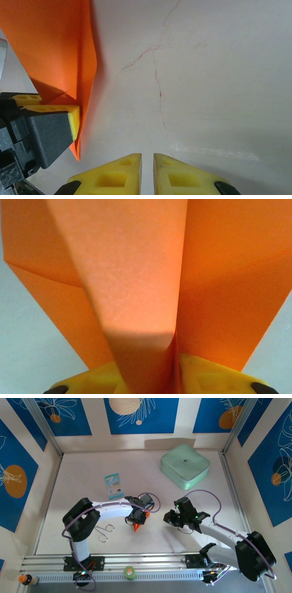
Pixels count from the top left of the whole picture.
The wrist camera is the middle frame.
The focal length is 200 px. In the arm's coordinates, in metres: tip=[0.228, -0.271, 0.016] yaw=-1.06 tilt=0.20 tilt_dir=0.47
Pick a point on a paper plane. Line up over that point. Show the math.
Paper plane: pixel (134, 266)
Going straight down, the gripper lands at: (158, 363)
Gap right in the picture: about -0.006 m
Gap up in the picture: about 0.049 m
Picture right, in the arm's axes = (cos(yaw), sin(yaw)) = (cos(-1.06), sin(-1.06)) = (0.489, -0.872)
Picture up, in the arm's axes = (-sin(yaw), cos(yaw)) = (0.872, 0.489)
Move = gap right * picture right + gap up * picture up = -0.006 * (0.489, -0.872) + 0.049 * (0.872, 0.489) = (0.040, 0.029) m
Target = tip + move = (0.228, -0.271) + (0.040, 0.029) = (0.268, -0.242) m
Distance to move = sqrt(0.040^2 + 0.029^2) = 0.049 m
Lined up to begin with (within 0.02 m)? 0.049 >= 0.02, so no
